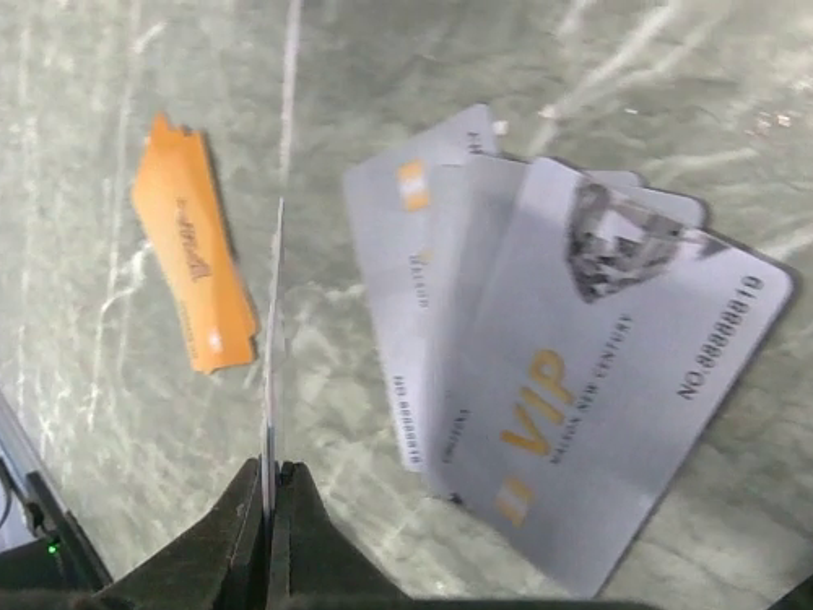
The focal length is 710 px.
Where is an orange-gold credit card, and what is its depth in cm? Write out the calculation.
Location: (173, 183)
Endpoints: (154, 123), (224, 366)
Apparent size = √((224 − 154)² + (366 − 123)²) = 253 px
Actual size ≈ 10.2 cm
Distance = focal length × actual size / apparent size = 710 × 10.2 / 253 = 28.6 cm
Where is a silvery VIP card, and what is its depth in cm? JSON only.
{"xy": [628, 309], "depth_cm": 13.5}
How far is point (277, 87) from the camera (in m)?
0.212
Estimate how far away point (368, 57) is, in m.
0.178
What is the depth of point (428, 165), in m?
0.169
